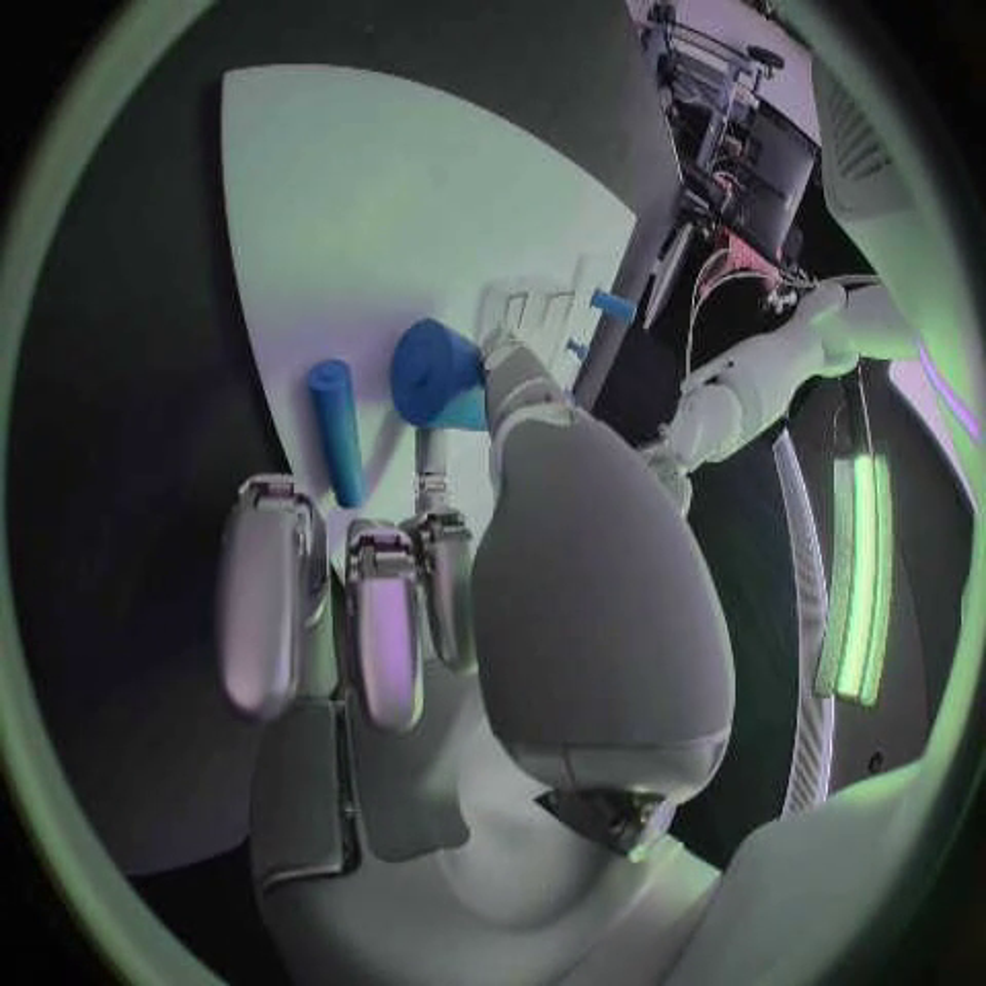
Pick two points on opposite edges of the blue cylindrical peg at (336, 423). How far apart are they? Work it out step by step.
True size ≈ 4.8 cm
Opposite edges: (326, 360), (350, 508)
Size in the image = √((350 - 326)² + (508 - 360)²) = 150 px
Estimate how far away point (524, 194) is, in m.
0.106
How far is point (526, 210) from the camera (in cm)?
11.5
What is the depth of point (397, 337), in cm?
10.2
